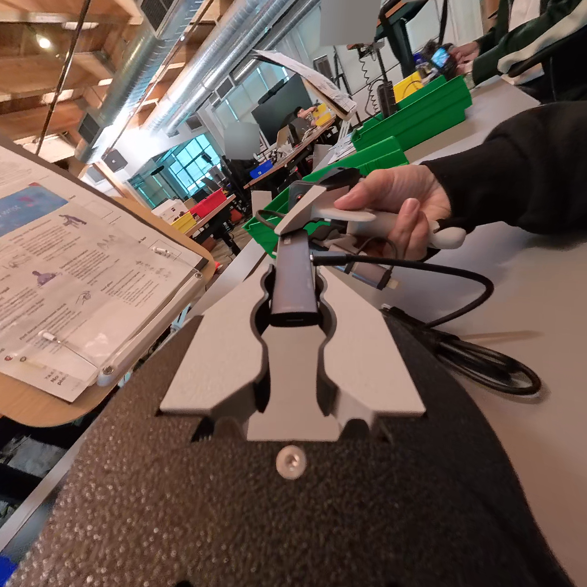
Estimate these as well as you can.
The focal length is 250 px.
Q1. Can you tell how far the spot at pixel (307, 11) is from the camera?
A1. Depth: 495.8 centimeters.

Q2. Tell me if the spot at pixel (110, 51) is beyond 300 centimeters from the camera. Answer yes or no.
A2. Yes

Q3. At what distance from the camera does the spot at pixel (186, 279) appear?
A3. Approximately 42.6 centimeters.

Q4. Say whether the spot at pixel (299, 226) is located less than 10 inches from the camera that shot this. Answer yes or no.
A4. Yes

